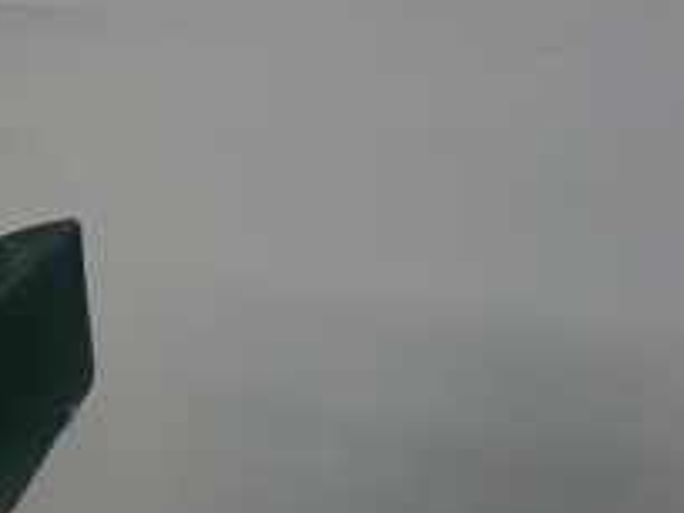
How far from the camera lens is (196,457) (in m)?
0.177

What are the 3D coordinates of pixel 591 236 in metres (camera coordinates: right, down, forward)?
(0.067, -0.006, 0.198)

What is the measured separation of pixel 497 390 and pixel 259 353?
0.060 m

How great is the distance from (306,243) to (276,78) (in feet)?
0.243

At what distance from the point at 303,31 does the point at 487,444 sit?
167mm

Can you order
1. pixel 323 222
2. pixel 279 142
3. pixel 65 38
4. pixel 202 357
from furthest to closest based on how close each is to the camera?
1. pixel 65 38
2. pixel 279 142
3. pixel 323 222
4. pixel 202 357

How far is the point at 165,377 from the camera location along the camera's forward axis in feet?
0.623

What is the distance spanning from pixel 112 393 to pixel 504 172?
126 millimetres

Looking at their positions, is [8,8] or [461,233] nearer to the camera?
[461,233]

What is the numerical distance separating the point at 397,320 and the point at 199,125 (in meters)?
0.102

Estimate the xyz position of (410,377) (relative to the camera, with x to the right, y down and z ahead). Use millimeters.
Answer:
(17, 29, 182)

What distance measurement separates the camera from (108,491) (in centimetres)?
17.4

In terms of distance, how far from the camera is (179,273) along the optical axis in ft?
0.686

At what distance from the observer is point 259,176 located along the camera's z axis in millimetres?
227

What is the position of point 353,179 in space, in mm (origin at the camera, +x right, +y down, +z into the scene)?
(3, -24, 221)

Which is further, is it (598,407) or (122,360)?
(122,360)

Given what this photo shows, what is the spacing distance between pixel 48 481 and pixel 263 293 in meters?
0.070

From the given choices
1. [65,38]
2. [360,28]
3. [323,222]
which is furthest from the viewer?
[65,38]

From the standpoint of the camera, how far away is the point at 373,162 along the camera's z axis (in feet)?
0.737

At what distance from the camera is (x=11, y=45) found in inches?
11.35

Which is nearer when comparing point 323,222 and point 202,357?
point 202,357

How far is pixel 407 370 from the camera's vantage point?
0.182m

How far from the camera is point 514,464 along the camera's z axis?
0.544 ft
